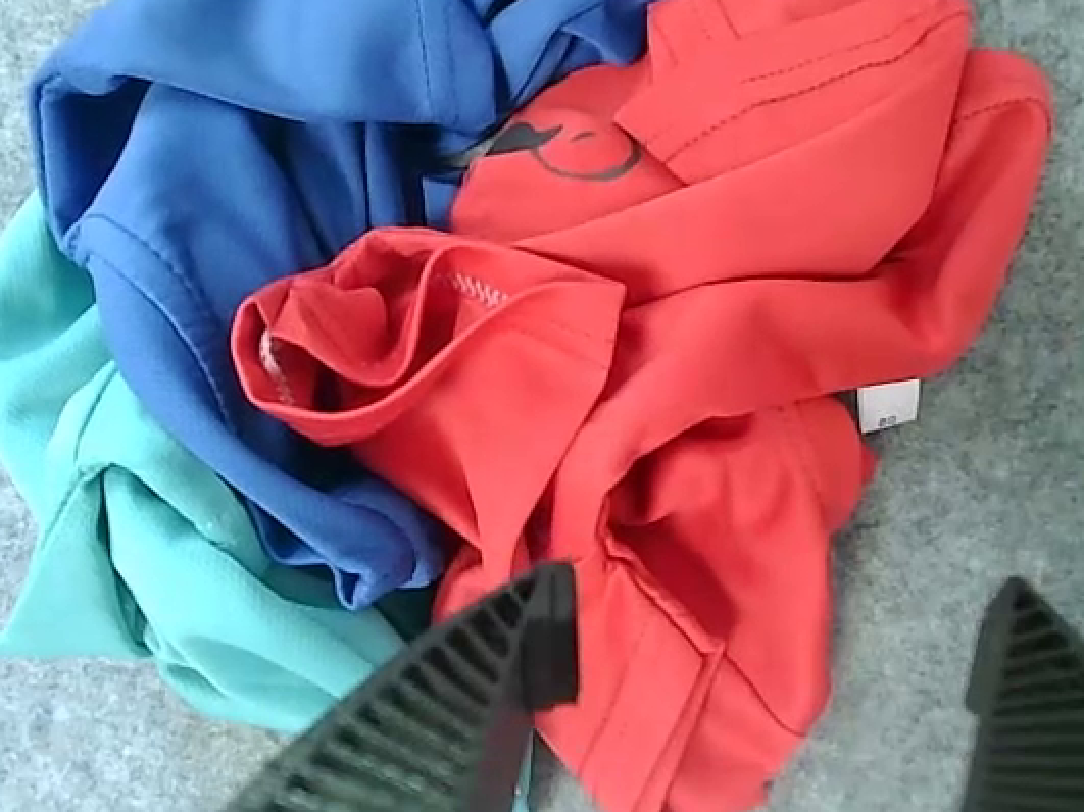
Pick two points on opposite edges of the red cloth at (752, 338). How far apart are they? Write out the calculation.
Real span ≈ 18.3 cm
Endpoints: (437, 608), (1044, 88)
Span in the image = √((1044 − 437)² + (608 − 88)²) = 799 px
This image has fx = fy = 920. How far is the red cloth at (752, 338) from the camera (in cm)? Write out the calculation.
Distance from the camera = focal length × real span / span in the image = 920 × 18.3 / 799 = 21.1 cm
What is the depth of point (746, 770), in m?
0.237
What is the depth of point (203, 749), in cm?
26.9
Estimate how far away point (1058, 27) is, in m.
0.243
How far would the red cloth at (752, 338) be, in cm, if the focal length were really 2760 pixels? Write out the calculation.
Distance from the camera = focal length × real span / span in the image = 2760 × 18.3 / 799 = 63.2 cm
